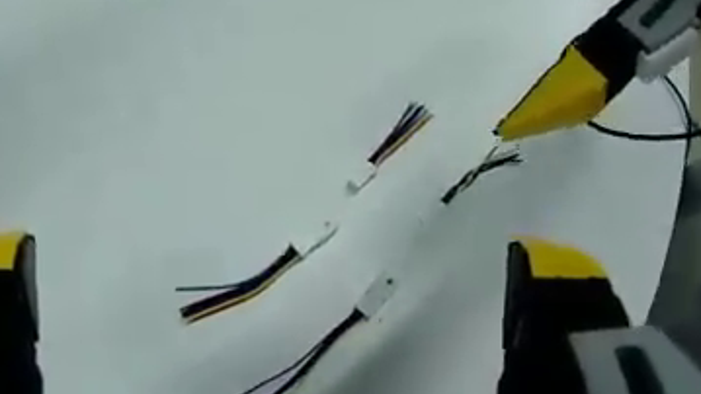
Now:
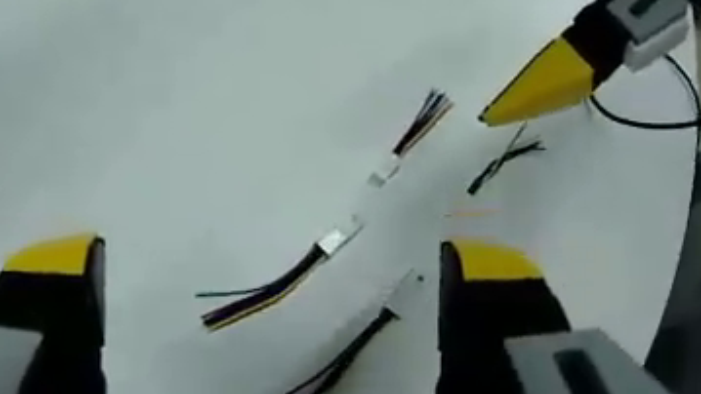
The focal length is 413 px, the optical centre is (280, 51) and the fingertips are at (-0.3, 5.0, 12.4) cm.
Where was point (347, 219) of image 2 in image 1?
[320, 223]
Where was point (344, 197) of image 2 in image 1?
[322, 204]
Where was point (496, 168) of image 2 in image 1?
[472, 179]
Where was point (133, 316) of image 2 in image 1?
[115, 308]
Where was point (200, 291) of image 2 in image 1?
[180, 285]
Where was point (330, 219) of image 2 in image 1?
[307, 224]
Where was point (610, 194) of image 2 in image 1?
[592, 205]
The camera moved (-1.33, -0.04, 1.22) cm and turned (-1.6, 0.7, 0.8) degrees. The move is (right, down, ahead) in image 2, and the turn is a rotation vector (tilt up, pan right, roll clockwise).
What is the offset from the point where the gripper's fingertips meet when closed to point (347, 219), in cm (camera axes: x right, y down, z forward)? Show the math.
Match in image 1: (320, 223)
Lens distortion: small
Corrected for the turn = (320, 223) rotated by (1.6, -0.7, -0.8) degrees = (317, 209)
Disparity in x = 317 - 347 = -30 px
Pixels from centre = 317 - 280 = 37 px
Depth = (focal length · move right - pixels from centre · move ahead) / disparity = (413 · (-1.33) - 37 · 1.22) / (-30) = (-549.29 - 45.14) / (-30) = -594.43 / (-30) = 19.8 cm
Right of the camera ≈ 3.4 cm
Down from the camera ≈ 8.6 cm
Offset = (right, down, depth) - fingertips = (3.4, 8.6, 19.8) - (-0.3, 5.0, 12.4) = (3.7, 3.6, 7.4) cm
If I closed now, would that point be between the fingertips? no
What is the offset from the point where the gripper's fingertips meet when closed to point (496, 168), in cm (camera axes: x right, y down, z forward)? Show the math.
Match in image 1: (472, 179)
Lens distortion: too large to triangulate
Depth by eye ≈ 21.9 cm
Right of the camera ≈ 13.2 cm
Down from the camera ≈ 7.1 cm
Offset = (right, down, depth) - fingertips = (13.2, 7.1, 21.9) - (-0.3, 5.0, 12.4) = (13.5, 2.1, 9.5) cm
If I closed now, would that point be between the fingertips? no
